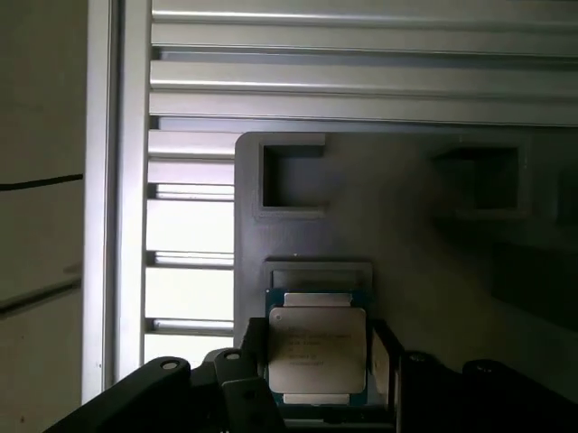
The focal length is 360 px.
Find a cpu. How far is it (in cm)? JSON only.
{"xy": [316, 346], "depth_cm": 15.4}
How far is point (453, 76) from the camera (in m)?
0.203
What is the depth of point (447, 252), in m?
0.200
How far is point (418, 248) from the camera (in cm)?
20.0
